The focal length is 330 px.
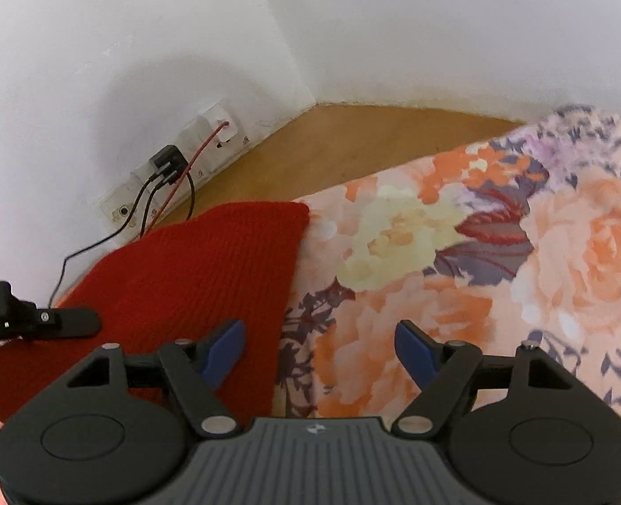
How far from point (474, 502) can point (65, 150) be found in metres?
0.514

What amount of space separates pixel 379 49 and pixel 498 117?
17.6 cm

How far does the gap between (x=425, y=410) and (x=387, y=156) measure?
0.312m

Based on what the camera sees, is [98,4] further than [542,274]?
Yes

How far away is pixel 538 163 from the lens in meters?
0.228

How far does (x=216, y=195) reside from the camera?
41.3 centimetres

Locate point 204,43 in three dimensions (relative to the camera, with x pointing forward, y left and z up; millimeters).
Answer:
(417, 164, 319)

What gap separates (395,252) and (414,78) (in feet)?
0.877

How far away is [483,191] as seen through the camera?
9.32 inches

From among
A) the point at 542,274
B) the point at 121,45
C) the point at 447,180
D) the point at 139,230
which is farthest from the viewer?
the point at 139,230

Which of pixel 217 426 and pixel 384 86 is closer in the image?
pixel 217 426

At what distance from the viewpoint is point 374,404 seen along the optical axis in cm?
16.4

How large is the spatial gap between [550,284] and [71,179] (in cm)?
54.0

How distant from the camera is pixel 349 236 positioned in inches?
10.16

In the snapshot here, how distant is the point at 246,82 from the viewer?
19.14 inches

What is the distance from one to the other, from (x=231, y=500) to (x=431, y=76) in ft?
1.394

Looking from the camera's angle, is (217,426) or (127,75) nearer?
(217,426)

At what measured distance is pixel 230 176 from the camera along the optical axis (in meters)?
0.440

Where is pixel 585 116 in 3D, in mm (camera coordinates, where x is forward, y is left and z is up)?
(205, -248, 123)

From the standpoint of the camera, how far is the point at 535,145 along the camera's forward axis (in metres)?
0.236

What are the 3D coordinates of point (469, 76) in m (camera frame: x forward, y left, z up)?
(0.305, -0.178, 0.198)

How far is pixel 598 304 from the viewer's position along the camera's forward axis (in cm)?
13.7

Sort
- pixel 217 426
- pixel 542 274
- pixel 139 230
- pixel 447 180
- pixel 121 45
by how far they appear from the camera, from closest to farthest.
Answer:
pixel 217 426
pixel 542 274
pixel 447 180
pixel 121 45
pixel 139 230
